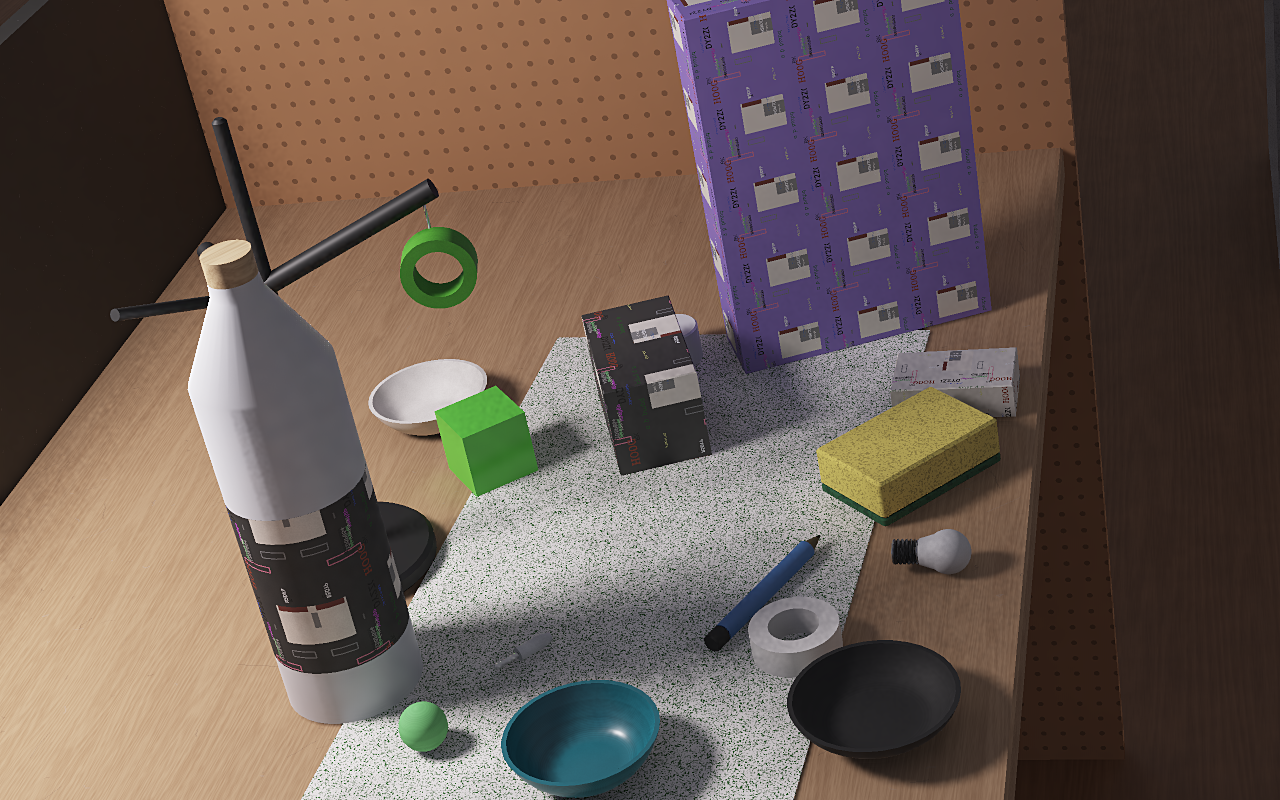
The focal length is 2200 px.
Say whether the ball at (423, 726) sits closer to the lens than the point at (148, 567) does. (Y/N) Y
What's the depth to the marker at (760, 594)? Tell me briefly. Looks like 139cm.
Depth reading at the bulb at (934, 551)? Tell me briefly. 138cm, roughly.
